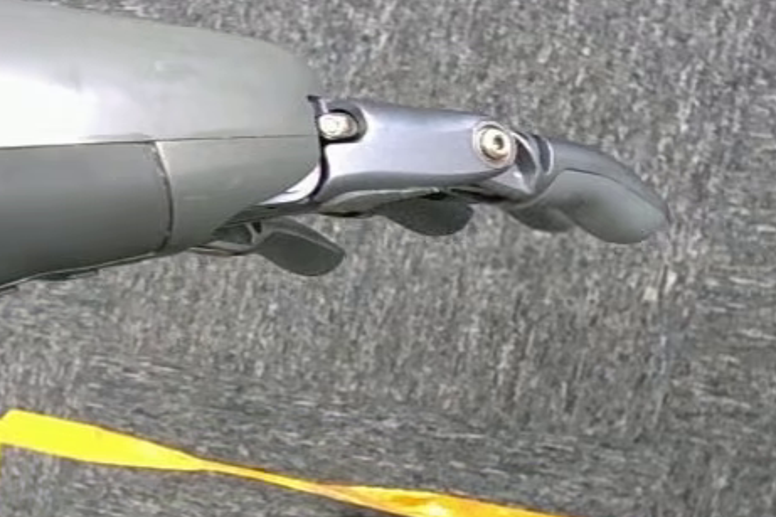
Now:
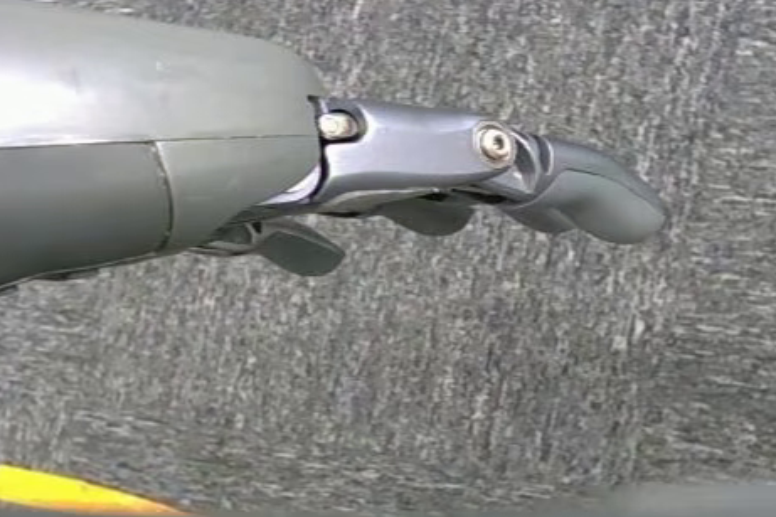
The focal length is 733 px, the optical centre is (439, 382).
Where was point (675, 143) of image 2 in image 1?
[718, 90]
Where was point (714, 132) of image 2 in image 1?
[759, 78]
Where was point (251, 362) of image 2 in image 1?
[273, 309]
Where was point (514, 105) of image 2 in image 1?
[553, 47]
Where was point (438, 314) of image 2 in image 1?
[466, 262]
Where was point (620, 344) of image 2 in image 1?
[651, 296]
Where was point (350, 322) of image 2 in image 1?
[376, 269]
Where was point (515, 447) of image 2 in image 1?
[540, 398]
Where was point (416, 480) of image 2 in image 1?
[437, 430]
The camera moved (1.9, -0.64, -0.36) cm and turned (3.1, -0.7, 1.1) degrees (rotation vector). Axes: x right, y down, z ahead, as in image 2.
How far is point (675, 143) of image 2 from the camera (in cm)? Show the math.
Match in image 1: (718, 90)
Lens distortion: small
With the camera's turn undone = (718, 90) rotated by (-3.1, 0.7, -1.1) degrees = (717, 129)
Shift in x = 717 - 675 = 42 px
Pixels from centre = 717 - 439 = 278 px
Depth = (focal length * move right - pixels from centre * move ahead) / shift = (733 * 1.9 - 278 * (-0.36)) / 42 = (1392.7 - (-100.08)) / 42 = 1492.78 / 42 = 35.5 cm
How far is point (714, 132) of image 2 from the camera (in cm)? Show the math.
Match in image 1: (759, 78)
Lens distortion: small
With the camera's turn undone = (759, 78) rotated by (-3.1, 0.7, -1.1) degrees = (757, 116)
Shift in x = 757 - 714 = 43 px
Pixels from centre = 757 - 439 = 318 px
Depth = (focal length * move right - pixels from centre * move ahead) / shift = (733 * 1.9 - 318 * (-0.36)) / 43 = (1392.7 - (-114.48)) / 43 = 1507.18 / 43 = 35.1 cm
